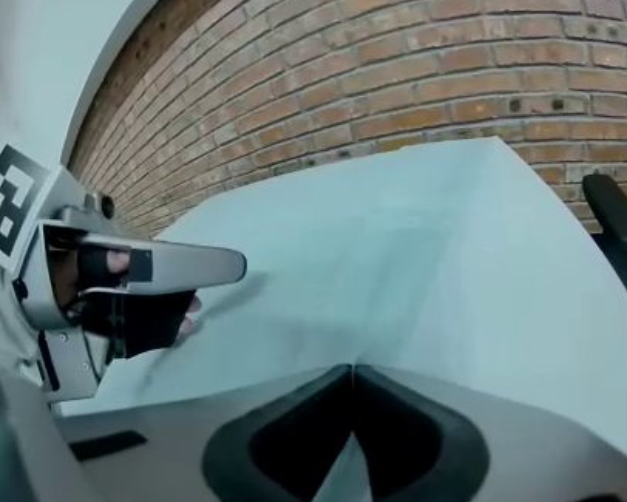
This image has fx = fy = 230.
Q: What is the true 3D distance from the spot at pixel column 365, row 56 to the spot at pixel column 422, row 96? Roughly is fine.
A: 0.16 m
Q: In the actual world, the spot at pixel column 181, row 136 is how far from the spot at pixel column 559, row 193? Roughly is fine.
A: 1.26 m
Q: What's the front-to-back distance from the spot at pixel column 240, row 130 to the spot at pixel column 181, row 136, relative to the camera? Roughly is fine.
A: 0.12 m
